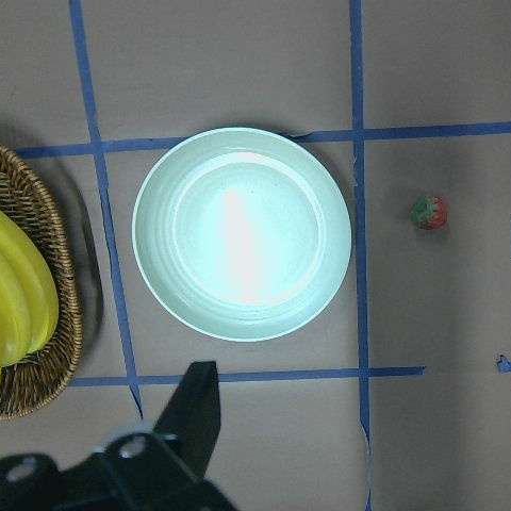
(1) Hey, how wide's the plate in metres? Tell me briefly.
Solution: About 0.197 m.
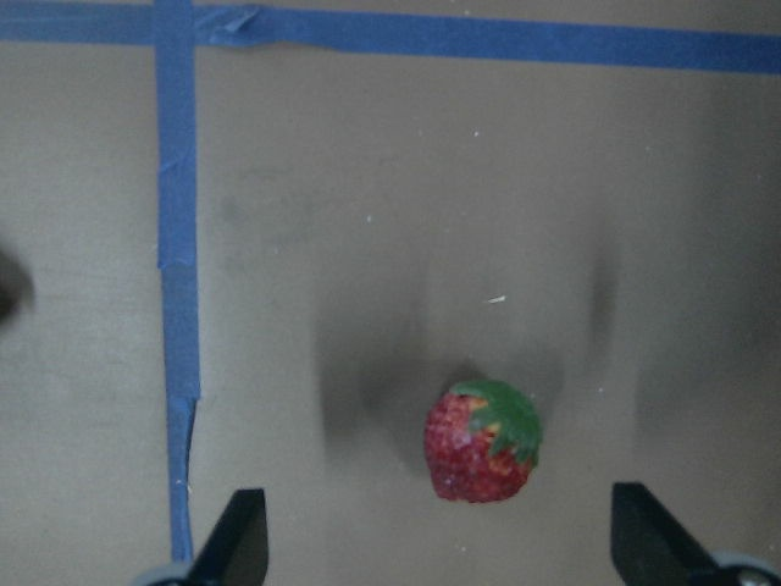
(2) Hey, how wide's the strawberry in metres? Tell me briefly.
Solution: About 0.031 m.
